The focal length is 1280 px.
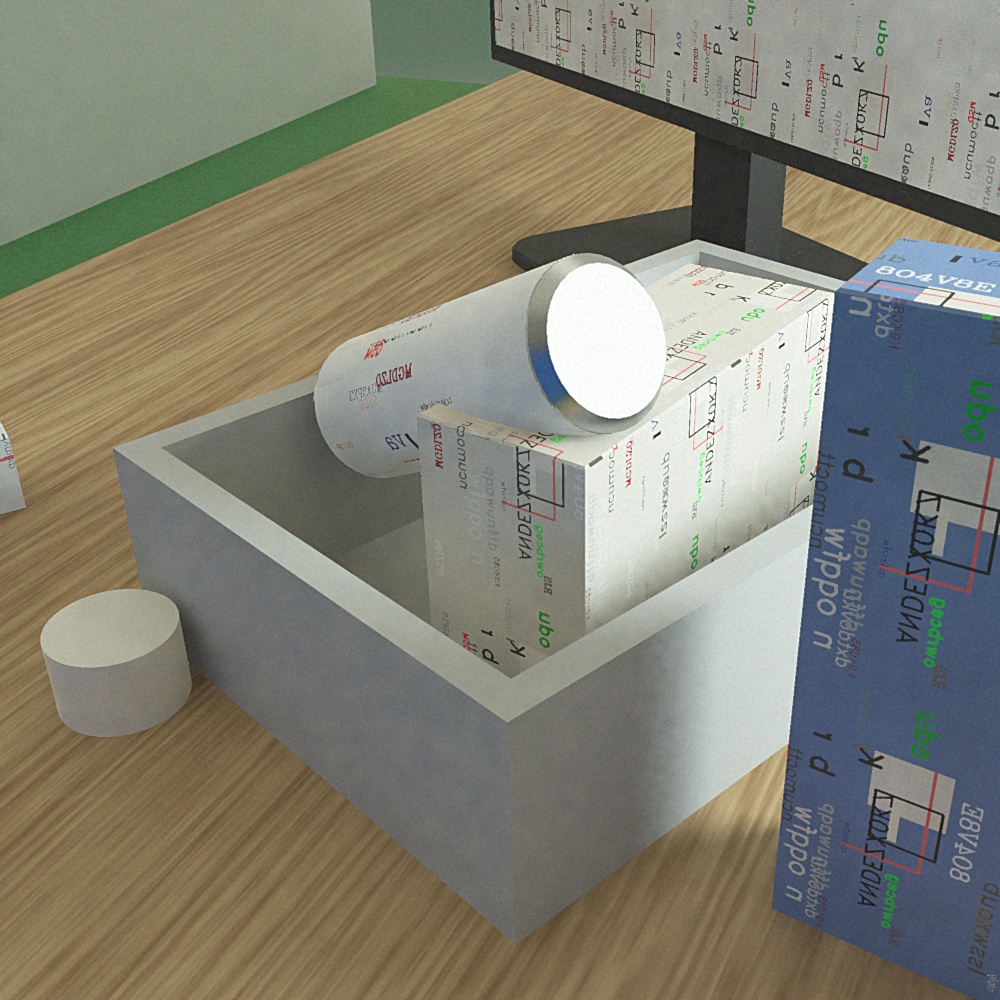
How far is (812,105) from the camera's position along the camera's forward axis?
637 millimetres

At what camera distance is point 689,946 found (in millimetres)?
337

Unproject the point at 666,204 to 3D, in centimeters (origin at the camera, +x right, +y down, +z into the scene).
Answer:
(11.7, -20.9, 90.5)

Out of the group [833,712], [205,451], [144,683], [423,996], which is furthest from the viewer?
[205,451]

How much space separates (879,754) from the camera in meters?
0.303

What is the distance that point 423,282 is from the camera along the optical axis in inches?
30.81

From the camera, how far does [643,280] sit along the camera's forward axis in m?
0.570

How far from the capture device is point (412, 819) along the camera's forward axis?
14.18 inches

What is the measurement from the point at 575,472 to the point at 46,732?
200mm

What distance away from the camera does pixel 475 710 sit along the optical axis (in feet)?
1.023

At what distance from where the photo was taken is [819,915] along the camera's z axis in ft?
1.106

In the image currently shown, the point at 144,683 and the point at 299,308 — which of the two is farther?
the point at 299,308

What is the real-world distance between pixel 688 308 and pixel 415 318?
0.103 meters

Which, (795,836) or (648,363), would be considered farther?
(648,363)

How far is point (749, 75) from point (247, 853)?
0.490m

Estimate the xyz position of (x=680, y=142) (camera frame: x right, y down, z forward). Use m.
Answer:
(0.148, -0.293, 1.052)

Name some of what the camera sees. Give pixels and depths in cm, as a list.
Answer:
- cylinder (117, 662): 40.7 cm
- can (499, 364): 36.9 cm

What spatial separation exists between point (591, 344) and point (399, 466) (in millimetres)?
106
